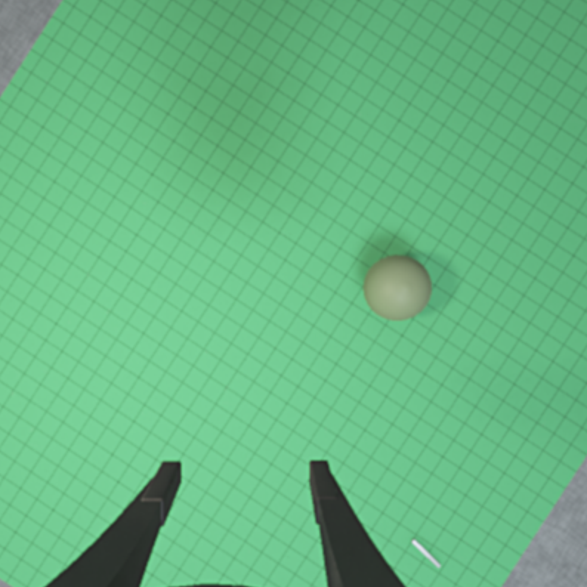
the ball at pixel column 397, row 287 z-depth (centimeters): 35.4
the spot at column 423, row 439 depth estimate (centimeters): 41.5
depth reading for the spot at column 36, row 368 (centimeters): 41.5
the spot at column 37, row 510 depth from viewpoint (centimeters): 41.1
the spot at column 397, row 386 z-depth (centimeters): 41.6
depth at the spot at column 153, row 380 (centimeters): 41.5
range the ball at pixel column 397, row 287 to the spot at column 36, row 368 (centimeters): 39.7
